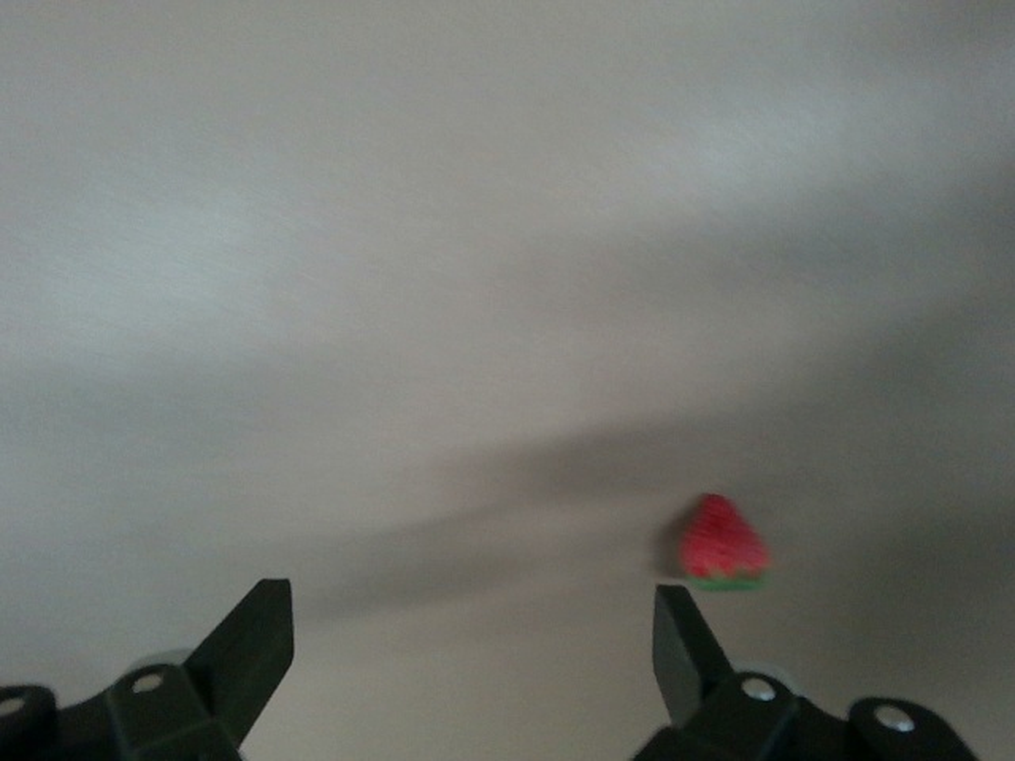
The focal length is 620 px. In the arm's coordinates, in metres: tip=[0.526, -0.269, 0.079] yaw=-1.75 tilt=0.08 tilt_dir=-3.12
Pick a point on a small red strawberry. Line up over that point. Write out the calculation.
Small red strawberry: pixel (723, 555)
Where the gripper would land: (483, 506)
Error right in the image ≈ 0.091 m
Error up in the image ≈ -0.015 m
Image right, in the arm's axes = (cos(yaw), sin(yaw)) = (cos(-1.75), sin(-1.75)) = (-0.178, -0.984)
Image up, in the arm's axes = (-sin(yaw), cos(yaw)) = (0.984, -0.178)
Move = error right × image right + error up × image up = 0.091 × (-0.178, -0.984) + (-0.015) × (0.984, -0.178) = (-0.031, -0.087) m
New position = tip + move = (0.526, -0.269) + (-0.031, -0.087) = (0.495, -0.356) m
Length of the move = √((-0.031)² + (-0.087)²) = 0.092 m
Lined up already (within 0.02 m)? 0.092 ≥ 0.02, so no
